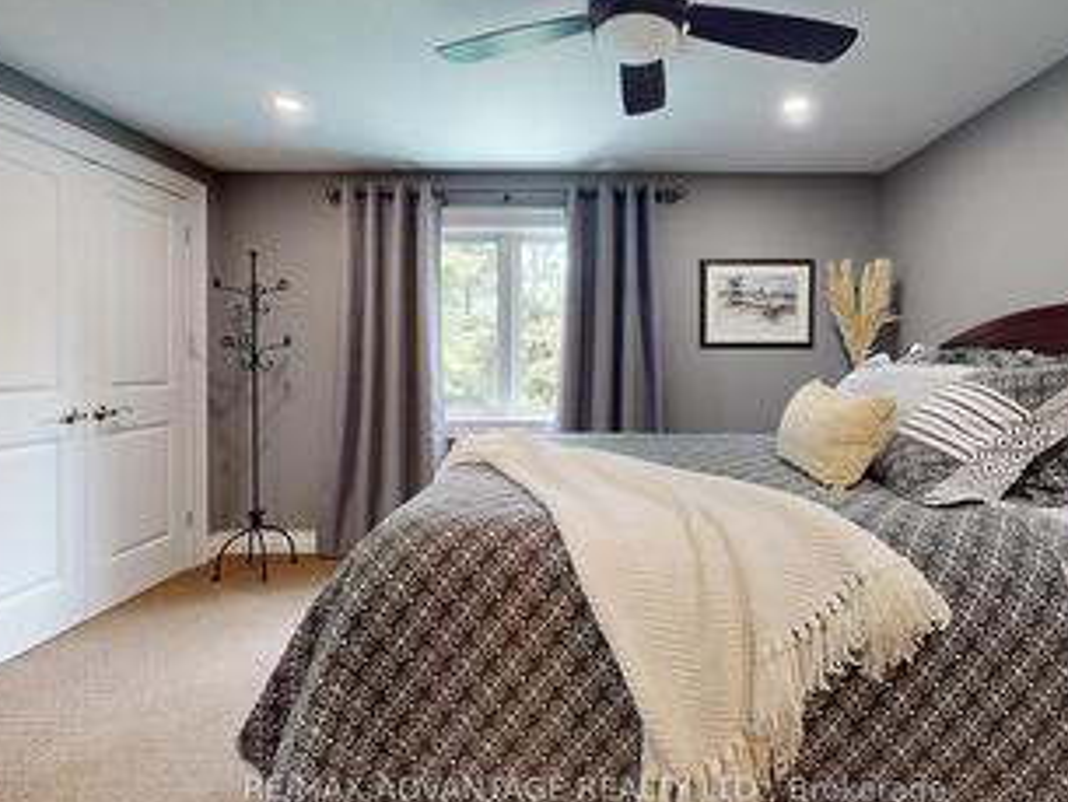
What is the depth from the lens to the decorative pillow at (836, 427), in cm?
196.8
